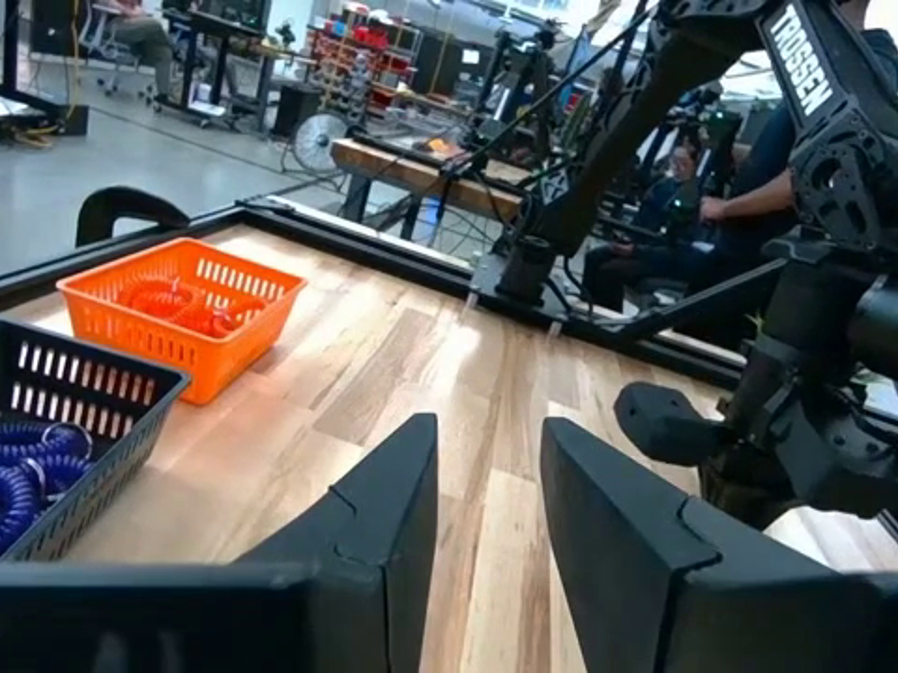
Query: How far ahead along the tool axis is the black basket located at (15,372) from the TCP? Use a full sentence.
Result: Only counting the approach direction, the black basket located at (15,372) is forward of the fingertip plane by 20.8 centimeters.
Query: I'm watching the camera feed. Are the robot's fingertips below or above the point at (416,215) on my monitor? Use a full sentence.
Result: In the image, the robot's fingertips are below the point at (416,215).
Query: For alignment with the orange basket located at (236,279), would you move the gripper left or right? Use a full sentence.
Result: In the photo, the orange basket located at (236,279) is found to the left of the gripper.
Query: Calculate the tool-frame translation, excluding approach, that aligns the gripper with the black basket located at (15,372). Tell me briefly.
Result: It's 24.8 centimeters to the left and 7.3 centimeters down.
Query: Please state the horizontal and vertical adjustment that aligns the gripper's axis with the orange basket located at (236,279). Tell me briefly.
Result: Shift 18.7 centimeters to the left and 6.7 centimeters down.
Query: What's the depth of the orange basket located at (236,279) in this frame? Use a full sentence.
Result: The distance from the camera to the orange basket located at (236,279) is 50.6 centimeters.
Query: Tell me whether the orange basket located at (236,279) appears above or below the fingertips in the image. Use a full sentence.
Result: In the image, the orange basket located at (236,279) is above the fingertips.
